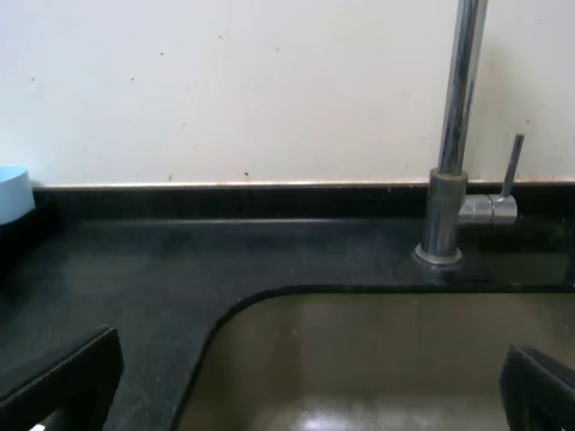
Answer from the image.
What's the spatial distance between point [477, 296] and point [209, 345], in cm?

Around 26.2 centimetres, point to point.

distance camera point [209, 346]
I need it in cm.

32.7 centimetres, roughly.

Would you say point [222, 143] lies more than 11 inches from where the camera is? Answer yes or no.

Yes

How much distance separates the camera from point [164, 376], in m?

The depth is 0.307 metres.

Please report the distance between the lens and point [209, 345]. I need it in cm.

About 32.9 centimetres.

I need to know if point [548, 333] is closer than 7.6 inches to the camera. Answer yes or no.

No

